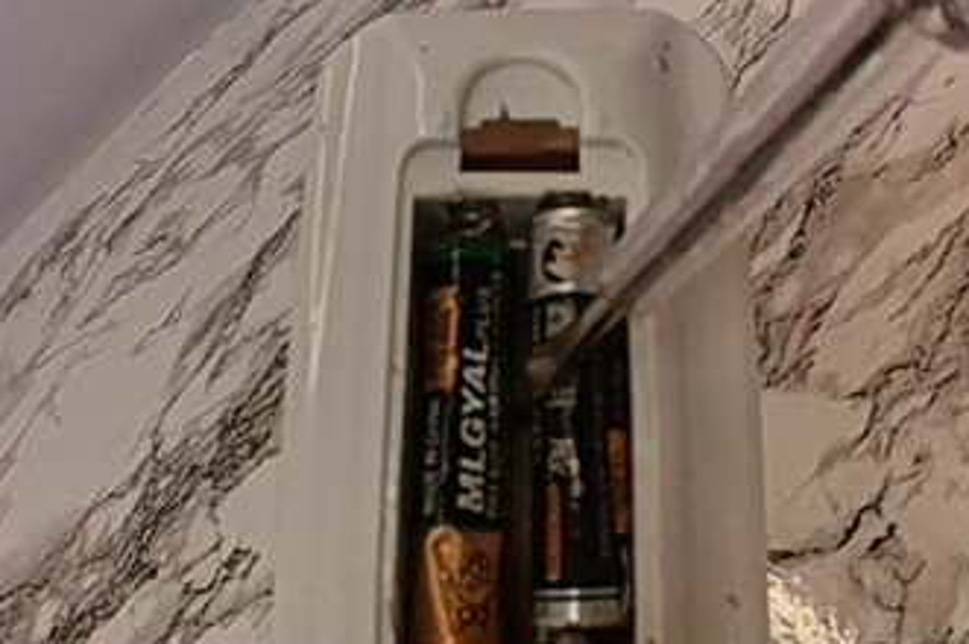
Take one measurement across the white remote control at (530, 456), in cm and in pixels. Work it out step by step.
Real span ≈ 4.7 cm
Edge pixels: (279, 456), (759, 456)
Apparent span = 759 − 279 = 480 px
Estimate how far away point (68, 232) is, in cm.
47.3
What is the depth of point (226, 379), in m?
0.32
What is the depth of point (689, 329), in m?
0.10
